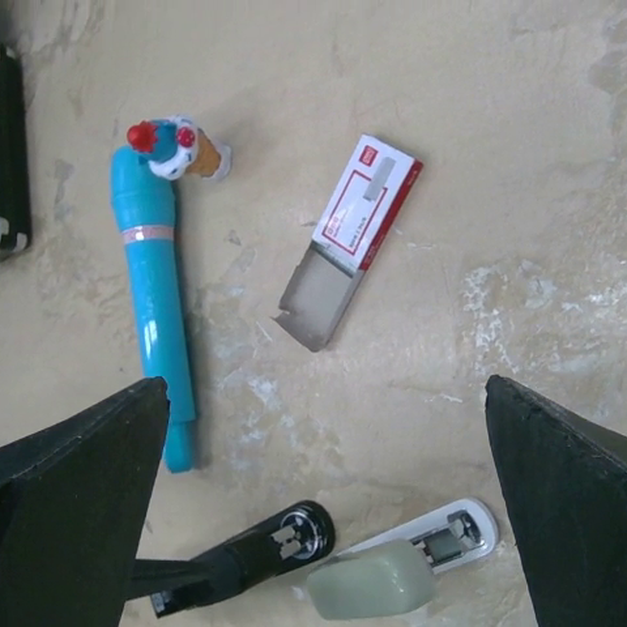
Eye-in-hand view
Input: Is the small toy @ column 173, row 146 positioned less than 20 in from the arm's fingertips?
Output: yes
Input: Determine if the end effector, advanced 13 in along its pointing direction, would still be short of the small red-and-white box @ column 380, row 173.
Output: no
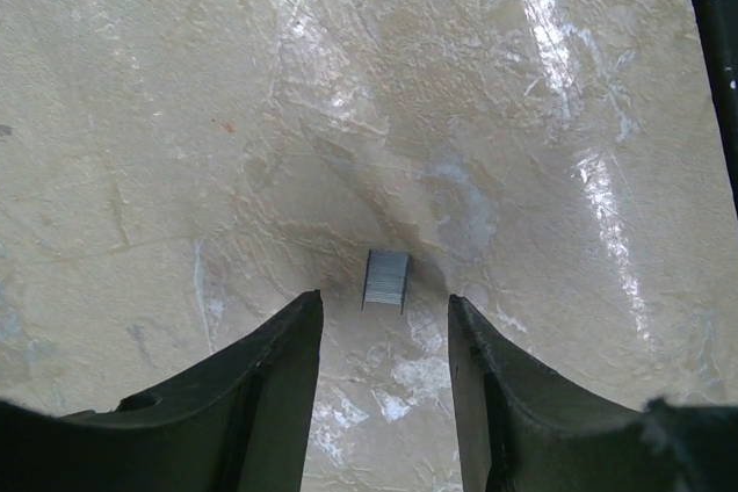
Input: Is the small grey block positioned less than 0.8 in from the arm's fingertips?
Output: yes
